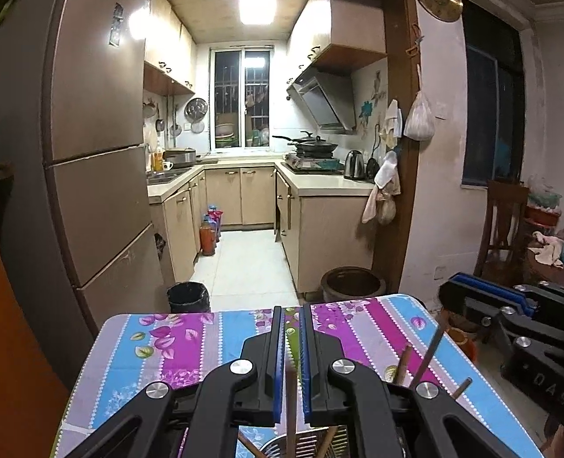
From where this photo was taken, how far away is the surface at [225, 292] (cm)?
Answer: Approx. 198 centimetres.
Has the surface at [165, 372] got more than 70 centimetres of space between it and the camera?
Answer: No.
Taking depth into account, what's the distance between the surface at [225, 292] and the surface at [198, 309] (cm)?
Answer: Approx. 55 centimetres.
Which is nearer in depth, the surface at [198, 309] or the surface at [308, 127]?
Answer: The surface at [198, 309].
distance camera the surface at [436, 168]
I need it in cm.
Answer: Approx. 131 centimetres.
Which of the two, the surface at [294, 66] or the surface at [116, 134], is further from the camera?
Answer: The surface at [294, 66].
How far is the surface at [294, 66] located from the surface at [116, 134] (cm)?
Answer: Approx. 215 centimetres.
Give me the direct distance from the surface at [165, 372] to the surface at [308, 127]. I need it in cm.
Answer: Approx. 314 centimetres.
